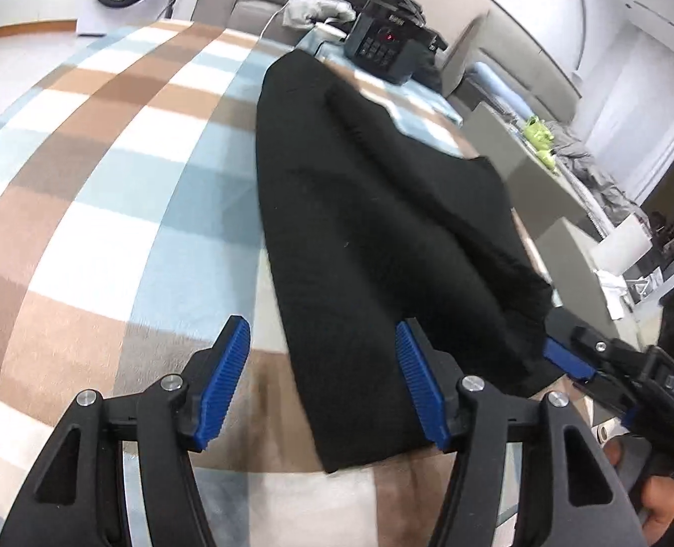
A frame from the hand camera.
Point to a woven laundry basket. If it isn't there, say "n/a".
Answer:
n/a
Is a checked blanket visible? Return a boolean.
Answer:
true
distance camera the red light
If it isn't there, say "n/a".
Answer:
725 mm
